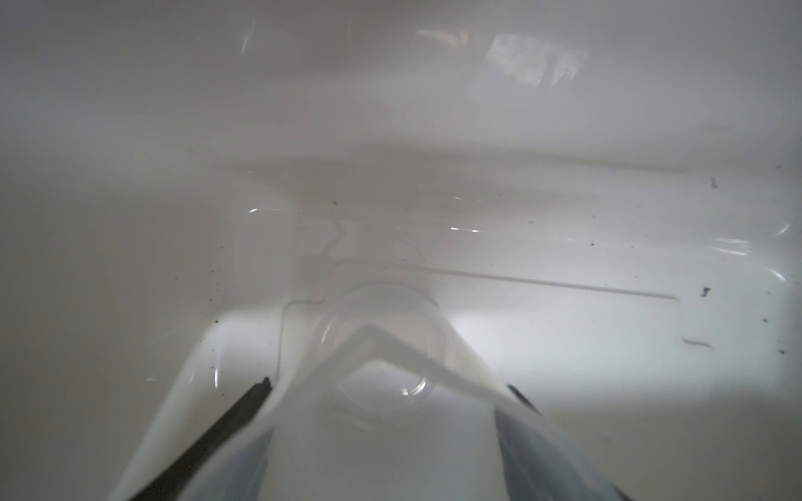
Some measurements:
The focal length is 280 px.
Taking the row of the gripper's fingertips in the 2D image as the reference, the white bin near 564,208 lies above it.
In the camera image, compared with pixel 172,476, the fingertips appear higher.
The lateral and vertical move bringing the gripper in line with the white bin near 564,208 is 3.4in to the right and 1.6in up.
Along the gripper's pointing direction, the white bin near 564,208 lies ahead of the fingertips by 2.5in.
